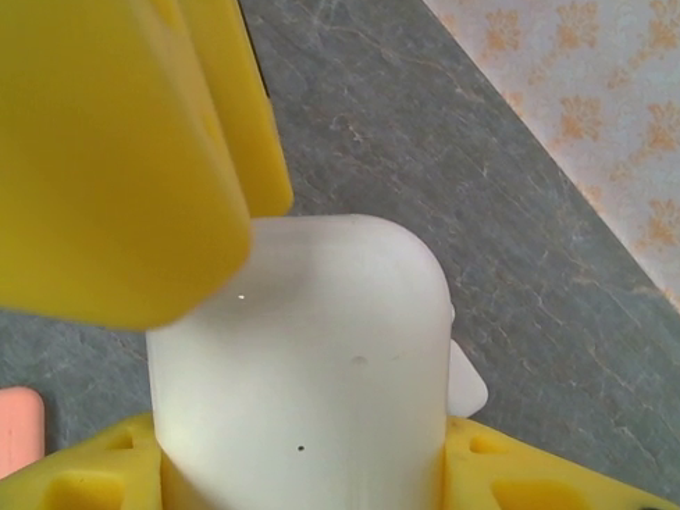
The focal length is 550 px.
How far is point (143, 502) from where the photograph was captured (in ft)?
0.21

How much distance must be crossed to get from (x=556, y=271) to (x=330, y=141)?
0.802 ft

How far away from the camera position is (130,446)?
0.264 ft

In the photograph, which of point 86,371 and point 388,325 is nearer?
point 388,325

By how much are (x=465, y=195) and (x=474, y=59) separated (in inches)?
9.70

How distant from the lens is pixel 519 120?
62.3cm

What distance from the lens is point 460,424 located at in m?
0.09

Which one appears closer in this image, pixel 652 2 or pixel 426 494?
pixel 426 494

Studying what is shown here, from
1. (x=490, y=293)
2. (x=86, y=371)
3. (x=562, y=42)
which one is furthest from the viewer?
(x=562, y=42)

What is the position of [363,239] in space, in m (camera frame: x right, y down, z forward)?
(0.003, -0.002, 0.074)

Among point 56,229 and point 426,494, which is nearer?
point 56,229

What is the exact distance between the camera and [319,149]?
0.50 meters

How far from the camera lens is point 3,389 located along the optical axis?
0.30m

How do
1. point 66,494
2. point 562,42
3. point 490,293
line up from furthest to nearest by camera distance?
point 562,42 → point 490,293 → point 66,494

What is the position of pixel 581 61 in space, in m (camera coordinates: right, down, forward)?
(0.254, -0.203, 0.577)

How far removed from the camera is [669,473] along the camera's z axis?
1.457 ft

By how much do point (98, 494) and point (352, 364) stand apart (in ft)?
0.12

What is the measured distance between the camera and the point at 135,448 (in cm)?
7.8

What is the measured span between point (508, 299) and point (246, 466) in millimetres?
438

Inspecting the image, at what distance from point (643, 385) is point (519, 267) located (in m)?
0.14

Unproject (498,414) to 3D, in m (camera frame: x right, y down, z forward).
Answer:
(0.119, 0.121, 0.419)

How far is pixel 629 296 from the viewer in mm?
534

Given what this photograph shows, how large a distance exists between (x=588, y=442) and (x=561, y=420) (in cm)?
2.7
